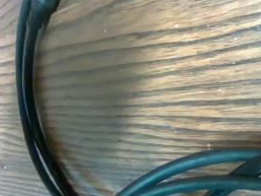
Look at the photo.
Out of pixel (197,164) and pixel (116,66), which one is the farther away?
Pixel (116,66).
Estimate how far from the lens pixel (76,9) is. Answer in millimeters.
153 millimeters.
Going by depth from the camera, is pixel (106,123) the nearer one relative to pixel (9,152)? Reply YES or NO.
YES.
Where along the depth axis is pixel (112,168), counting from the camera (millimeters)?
153 millimeters.
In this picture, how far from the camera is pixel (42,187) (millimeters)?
204 millimeters.
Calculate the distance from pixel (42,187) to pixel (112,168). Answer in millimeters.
70 millimeters.
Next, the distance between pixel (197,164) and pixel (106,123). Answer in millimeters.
55 millimeters.
